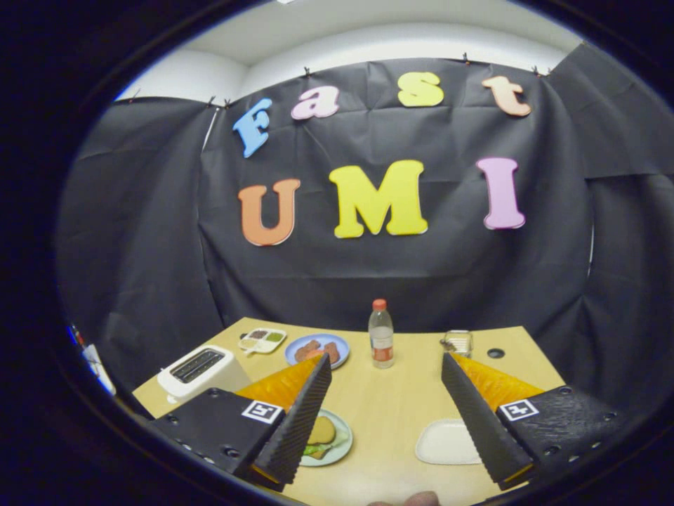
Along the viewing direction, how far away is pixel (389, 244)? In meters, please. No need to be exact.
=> 0.84 meters.
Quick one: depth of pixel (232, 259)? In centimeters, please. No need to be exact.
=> 103 centimeters.
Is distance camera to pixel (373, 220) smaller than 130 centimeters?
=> Yes.
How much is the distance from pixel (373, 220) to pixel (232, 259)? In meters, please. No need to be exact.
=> 0.71 meters.
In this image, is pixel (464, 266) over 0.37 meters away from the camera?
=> Yes.
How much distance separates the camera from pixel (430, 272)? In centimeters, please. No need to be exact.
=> 79 centimeters.
